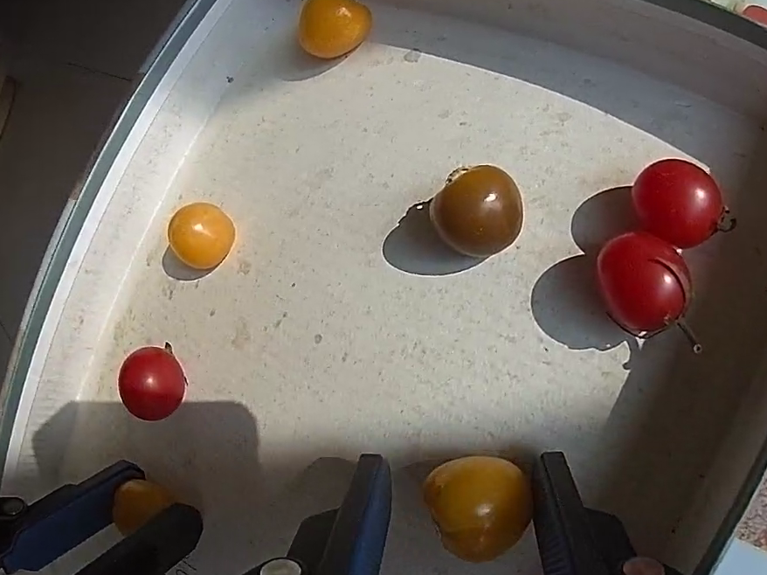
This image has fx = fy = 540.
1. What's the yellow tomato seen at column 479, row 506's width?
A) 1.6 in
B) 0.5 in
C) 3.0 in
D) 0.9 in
D) 0.9 in
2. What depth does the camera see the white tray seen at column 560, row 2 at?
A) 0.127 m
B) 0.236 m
A) 0.127 m
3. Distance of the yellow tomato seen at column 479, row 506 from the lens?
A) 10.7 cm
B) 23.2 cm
A) 10.7 cm
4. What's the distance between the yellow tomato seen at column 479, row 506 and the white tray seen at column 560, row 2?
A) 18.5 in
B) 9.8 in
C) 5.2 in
C) 5.2 in
